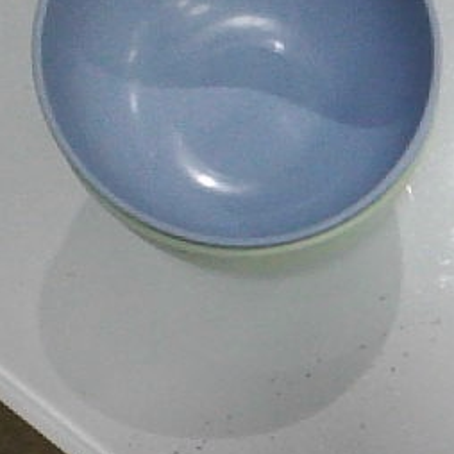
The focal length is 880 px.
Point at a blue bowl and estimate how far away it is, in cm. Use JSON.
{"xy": [236, 86], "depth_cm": 35.0}
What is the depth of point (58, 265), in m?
0.350
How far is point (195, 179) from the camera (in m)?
0.347
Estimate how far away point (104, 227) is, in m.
0.356
